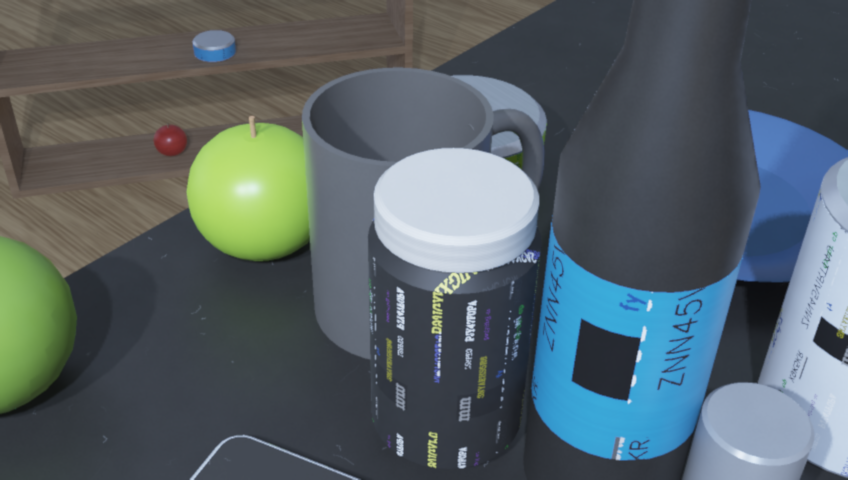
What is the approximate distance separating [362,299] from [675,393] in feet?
0.46

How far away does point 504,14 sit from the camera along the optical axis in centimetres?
282.5

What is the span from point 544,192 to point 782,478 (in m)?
0.24

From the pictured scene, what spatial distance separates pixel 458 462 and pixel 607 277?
11.6 cm

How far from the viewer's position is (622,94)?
0.899 feet

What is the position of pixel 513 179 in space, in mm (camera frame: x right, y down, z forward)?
(31, -21, 338)

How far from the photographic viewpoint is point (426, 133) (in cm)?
44.0

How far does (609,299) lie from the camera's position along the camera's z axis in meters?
0.30

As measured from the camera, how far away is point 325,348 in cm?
43.4

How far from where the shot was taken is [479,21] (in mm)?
2786

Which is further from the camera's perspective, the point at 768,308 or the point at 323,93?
the point at 768,308

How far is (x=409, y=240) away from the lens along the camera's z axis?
317mm

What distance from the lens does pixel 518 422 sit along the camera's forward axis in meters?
0.39

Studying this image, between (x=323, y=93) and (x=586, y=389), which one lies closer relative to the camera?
(x=586, y=389)

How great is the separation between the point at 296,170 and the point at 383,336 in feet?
0.41

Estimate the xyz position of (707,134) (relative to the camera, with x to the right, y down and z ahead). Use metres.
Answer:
(0.077, -0.029, 0.269)

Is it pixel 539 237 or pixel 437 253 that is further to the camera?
pixel 539 237
